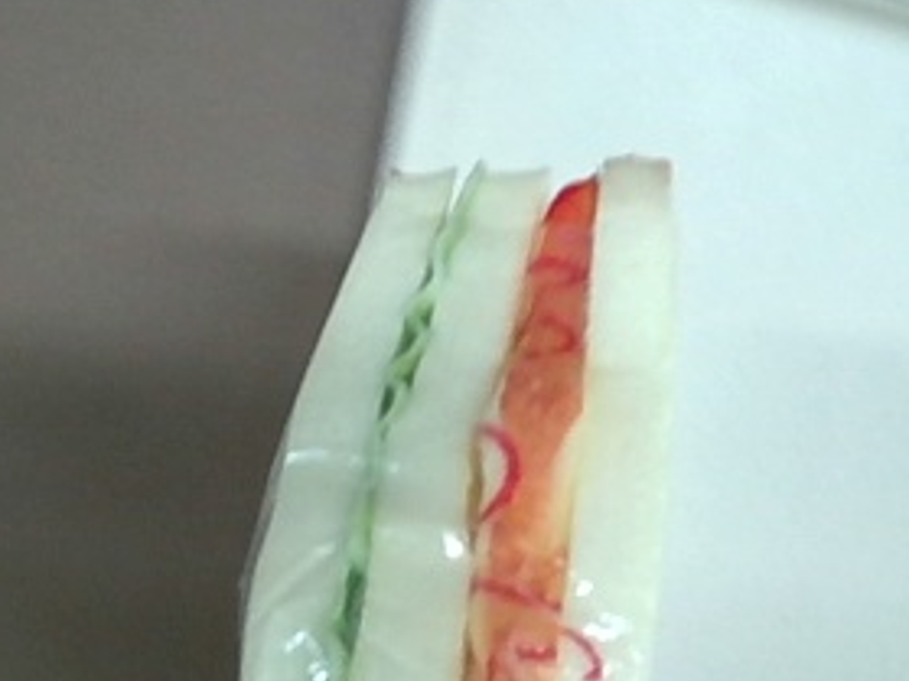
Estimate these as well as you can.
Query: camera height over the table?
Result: 33.8 centimeters
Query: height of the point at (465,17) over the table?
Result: 0.0 centimeters
